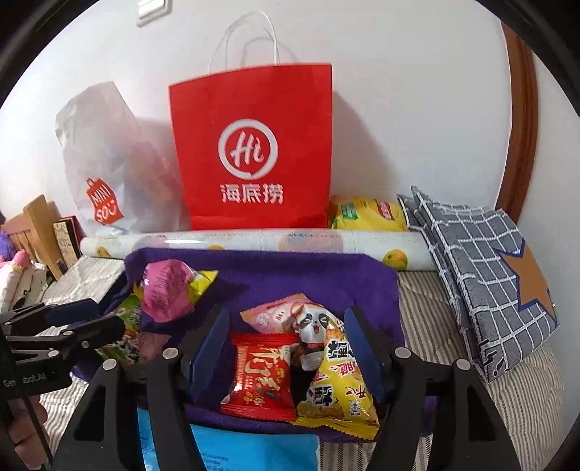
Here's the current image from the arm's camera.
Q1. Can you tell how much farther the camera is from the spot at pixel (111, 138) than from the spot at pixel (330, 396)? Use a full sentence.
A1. The depth gap between the spot at pixel (330, 396) and the farther spot at pixel (111, 138) is 11.7 centimeters.

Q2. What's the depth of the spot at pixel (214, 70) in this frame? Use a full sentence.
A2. The camera sees the spot at pixel (214, 70) at a depth of 28.2 centimeters.

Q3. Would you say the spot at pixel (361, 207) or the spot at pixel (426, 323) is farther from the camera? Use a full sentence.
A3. Of the spot at pixel (361, 207) and the spot at pixel (426, 323), the more distant from the viewpoint is the spot at pixel (361, 207).

